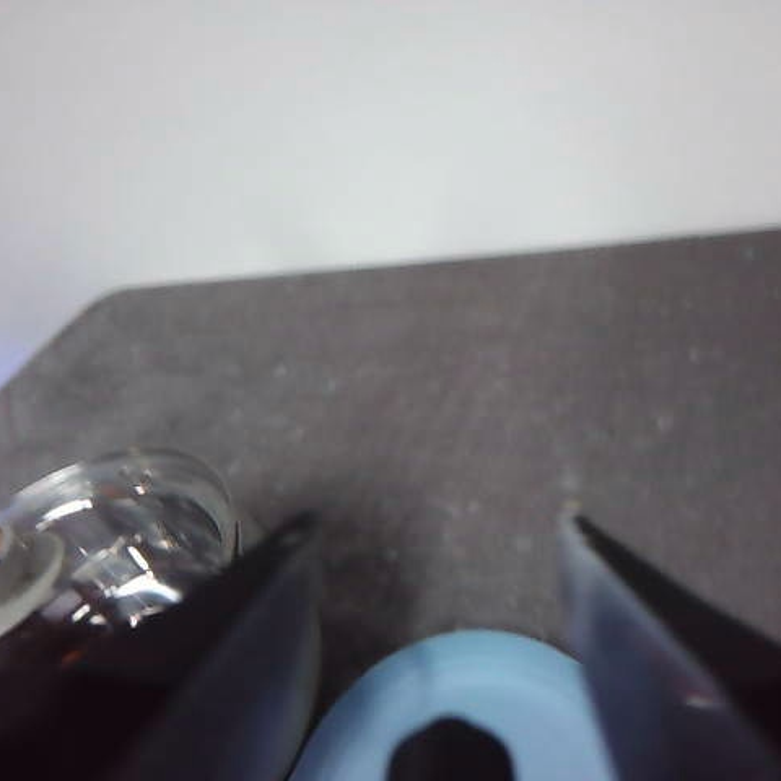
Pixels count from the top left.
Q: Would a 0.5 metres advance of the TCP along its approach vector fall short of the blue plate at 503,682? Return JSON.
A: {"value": false}
